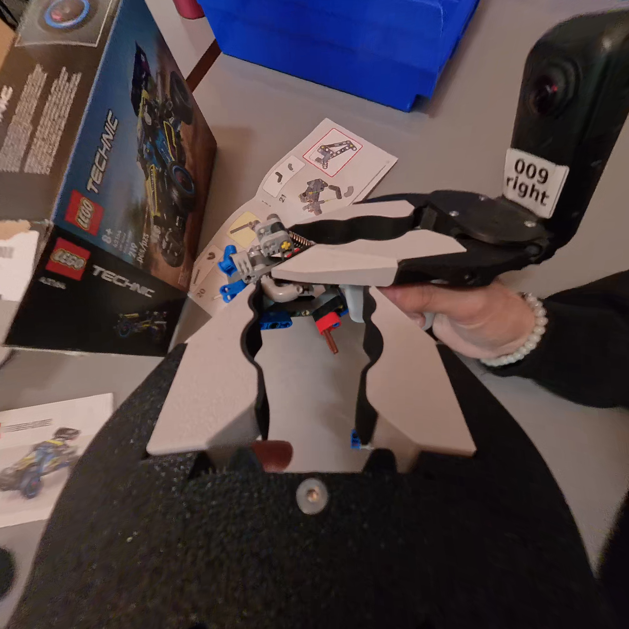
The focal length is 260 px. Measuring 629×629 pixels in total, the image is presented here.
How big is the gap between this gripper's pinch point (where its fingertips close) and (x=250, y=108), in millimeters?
313

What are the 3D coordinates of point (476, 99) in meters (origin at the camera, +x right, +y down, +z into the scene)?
(0.192, -0.254, 0.312)

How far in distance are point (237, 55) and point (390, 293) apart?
0.409 meters

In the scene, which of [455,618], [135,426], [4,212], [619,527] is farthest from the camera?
[619,527]

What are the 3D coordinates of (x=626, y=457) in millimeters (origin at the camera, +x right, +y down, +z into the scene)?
(265, 122, 225)

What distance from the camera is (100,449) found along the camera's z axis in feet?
0.200

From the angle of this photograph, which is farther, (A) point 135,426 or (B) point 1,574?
(B) point 1,574

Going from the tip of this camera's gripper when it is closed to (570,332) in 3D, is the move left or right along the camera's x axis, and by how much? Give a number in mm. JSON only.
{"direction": "right", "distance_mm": 173}

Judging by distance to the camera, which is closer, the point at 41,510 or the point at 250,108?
the point at 41,510

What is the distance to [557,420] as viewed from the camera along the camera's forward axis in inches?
9.23

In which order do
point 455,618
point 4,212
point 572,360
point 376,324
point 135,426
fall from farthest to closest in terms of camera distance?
point 572,360, point 4,212, point 376,324, point 135,426, point 455,618

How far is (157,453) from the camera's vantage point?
61 millimetres

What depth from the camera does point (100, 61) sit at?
168mm

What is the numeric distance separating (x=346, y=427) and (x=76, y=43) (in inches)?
13.53

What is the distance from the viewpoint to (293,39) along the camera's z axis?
293 millimetres

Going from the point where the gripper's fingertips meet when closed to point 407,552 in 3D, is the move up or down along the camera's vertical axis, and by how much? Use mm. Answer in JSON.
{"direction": "down", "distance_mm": 53}

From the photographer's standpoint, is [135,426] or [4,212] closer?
[135,426]

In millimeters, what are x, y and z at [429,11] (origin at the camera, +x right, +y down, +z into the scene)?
(95, -250, 218)

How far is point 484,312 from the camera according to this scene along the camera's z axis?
0.504 feet

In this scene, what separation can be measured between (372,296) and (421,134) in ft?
0.954

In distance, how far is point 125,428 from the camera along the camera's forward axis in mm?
66

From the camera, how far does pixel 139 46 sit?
0.636ft

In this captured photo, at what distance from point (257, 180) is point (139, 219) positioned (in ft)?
0.492

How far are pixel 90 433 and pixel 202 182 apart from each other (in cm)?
28.2

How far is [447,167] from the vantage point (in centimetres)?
29.6

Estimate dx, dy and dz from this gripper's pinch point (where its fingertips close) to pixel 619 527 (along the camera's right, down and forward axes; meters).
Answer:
(0.248, 0.187, 0.061)

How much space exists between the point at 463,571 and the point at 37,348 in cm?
21.4
